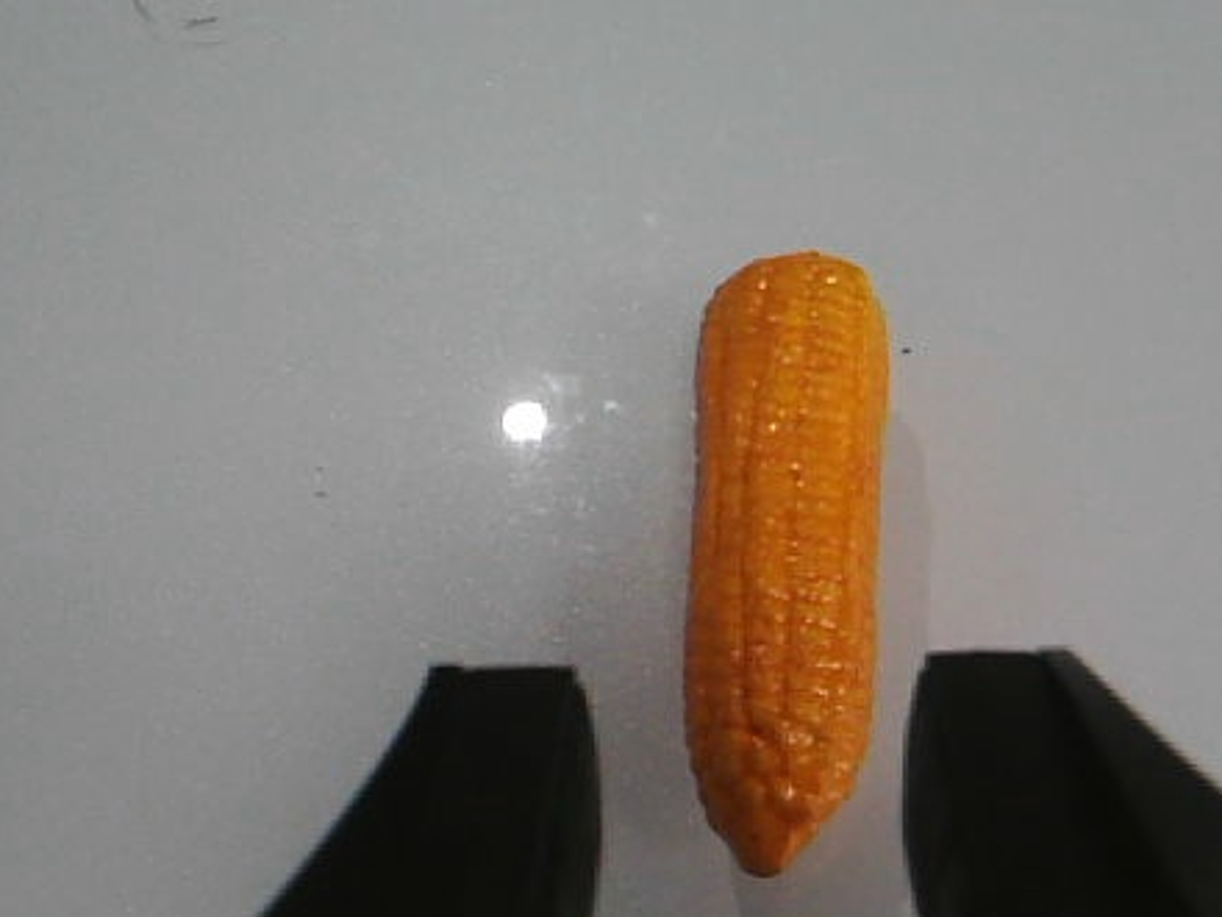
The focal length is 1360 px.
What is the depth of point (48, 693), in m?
0.31
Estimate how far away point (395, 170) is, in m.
0.39
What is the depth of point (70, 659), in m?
0.31
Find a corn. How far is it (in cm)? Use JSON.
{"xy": [795, 359], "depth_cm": 29.5}
